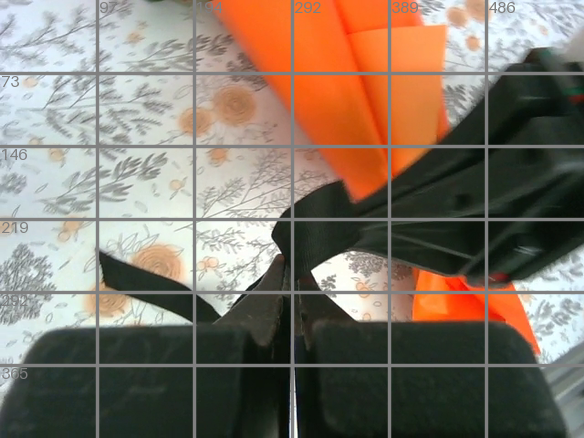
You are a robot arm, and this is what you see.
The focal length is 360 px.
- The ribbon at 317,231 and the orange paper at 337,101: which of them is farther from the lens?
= orange paper
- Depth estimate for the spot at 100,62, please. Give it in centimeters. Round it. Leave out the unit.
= 32
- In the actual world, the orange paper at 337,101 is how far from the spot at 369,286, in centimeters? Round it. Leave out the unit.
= 18
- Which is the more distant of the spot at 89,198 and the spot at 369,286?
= spot at 369,286
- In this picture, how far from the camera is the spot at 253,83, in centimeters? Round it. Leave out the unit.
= 36
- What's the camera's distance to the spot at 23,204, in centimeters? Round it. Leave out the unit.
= 29
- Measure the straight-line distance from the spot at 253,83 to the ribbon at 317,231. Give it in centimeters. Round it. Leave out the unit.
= 27
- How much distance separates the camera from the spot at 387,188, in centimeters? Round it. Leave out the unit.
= 18
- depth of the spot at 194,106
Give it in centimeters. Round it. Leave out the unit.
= 34
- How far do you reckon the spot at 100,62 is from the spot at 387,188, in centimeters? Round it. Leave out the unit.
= 29
